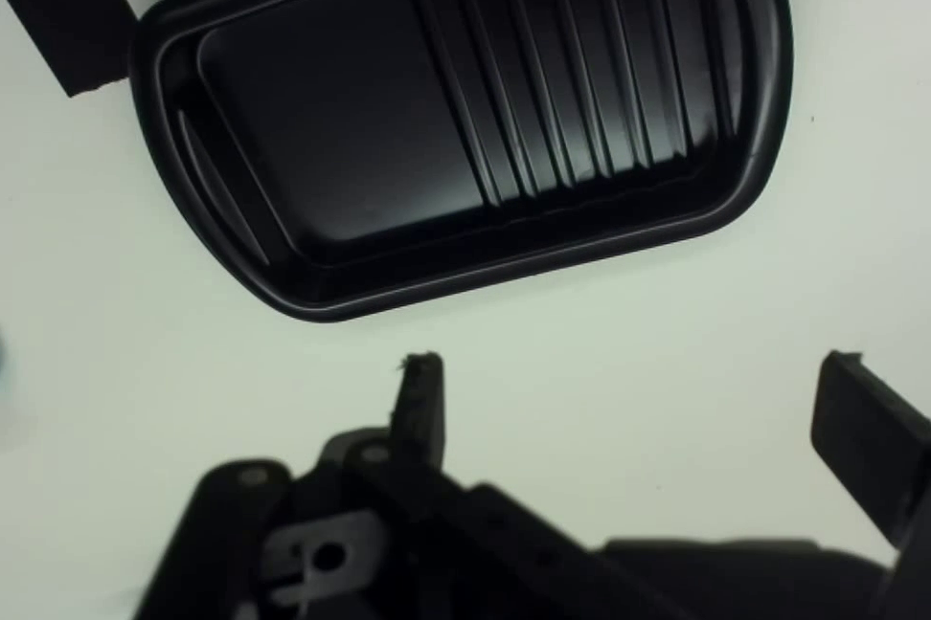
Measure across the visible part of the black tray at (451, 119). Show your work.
Actual size: about 25.5 cm
Edge pixels: (161, 172), (790, 24)
Size in pixels = sqrt((790 - 161)^2 + (172 - 24)^2) = 646 px
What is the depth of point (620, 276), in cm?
34.5
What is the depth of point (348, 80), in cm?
30.2
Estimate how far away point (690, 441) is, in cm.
40.1
